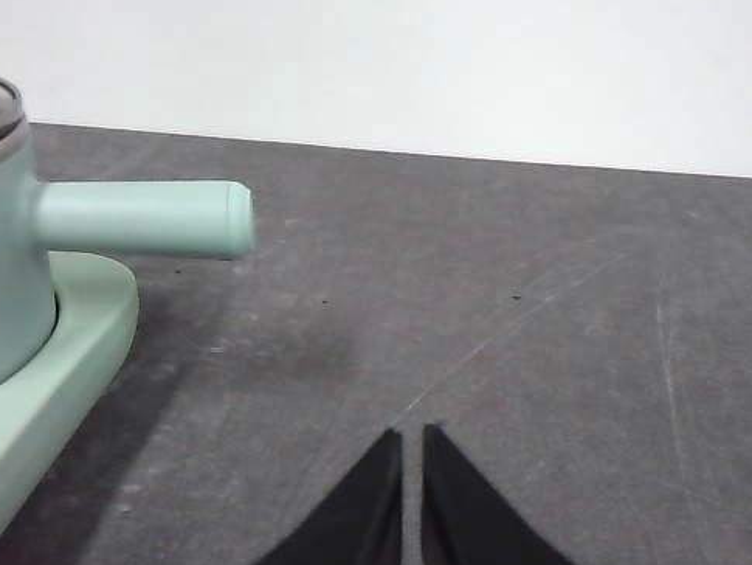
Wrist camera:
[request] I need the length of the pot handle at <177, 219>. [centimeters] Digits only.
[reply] 7.9
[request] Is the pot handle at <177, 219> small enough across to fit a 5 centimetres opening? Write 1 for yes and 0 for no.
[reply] 1
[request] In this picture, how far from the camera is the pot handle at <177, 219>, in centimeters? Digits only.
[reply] 26.5
